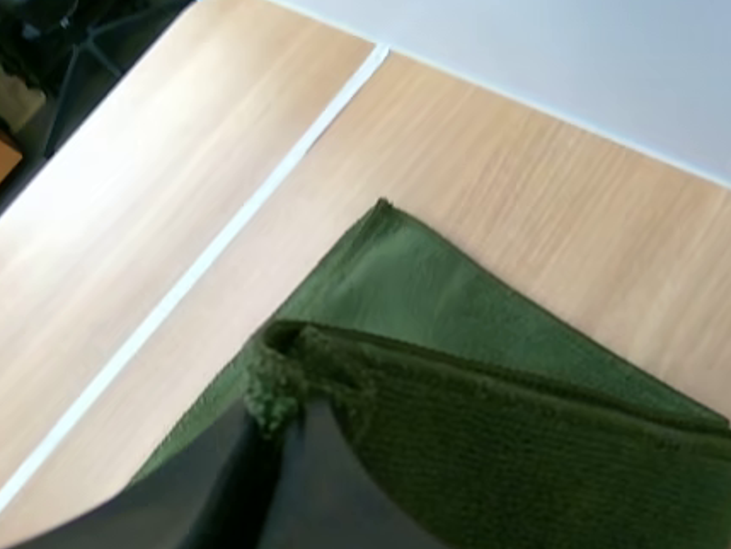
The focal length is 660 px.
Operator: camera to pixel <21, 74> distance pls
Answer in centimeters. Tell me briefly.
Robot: Maybe 220.6 centimetres.
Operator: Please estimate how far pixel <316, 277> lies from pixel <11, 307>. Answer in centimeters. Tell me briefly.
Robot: Around 25.0 centimetres.
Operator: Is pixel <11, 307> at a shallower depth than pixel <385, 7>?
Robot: No
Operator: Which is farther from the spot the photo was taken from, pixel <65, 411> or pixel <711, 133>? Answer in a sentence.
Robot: Pixel <65, 411> is farther.
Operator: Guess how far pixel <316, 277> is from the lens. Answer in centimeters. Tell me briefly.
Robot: 32.6 centimetres from the camera.
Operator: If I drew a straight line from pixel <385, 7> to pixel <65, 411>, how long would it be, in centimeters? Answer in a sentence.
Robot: The distance is about 28.3 centimetres.
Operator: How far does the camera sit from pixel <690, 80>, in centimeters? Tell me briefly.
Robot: 20.6 centimetres or so.
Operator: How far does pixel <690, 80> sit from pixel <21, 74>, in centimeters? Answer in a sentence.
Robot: My estimate is 245.8 centimetres.
